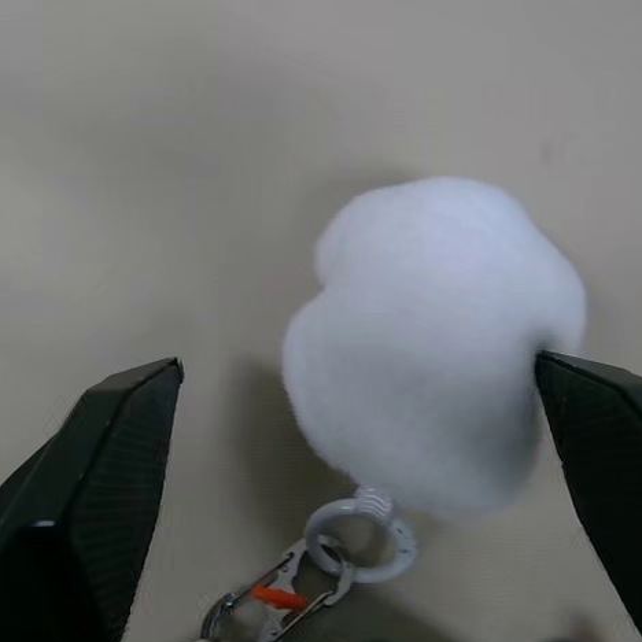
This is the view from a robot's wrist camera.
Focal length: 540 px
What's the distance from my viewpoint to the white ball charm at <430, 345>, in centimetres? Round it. 9 centimetres
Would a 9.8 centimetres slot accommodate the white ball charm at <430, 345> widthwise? yes
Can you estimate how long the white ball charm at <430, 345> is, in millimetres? 61 millimetres
